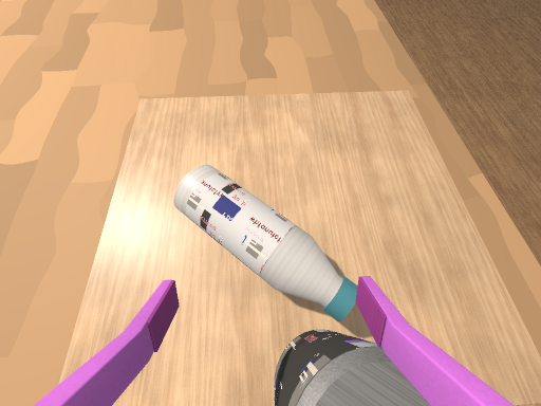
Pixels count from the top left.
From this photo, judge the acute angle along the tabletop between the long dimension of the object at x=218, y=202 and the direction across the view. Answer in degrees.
about 38°

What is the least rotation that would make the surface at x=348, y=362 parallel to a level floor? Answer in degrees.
about 45°

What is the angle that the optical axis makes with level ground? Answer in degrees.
about 64°

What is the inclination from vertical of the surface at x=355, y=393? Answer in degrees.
about 90°

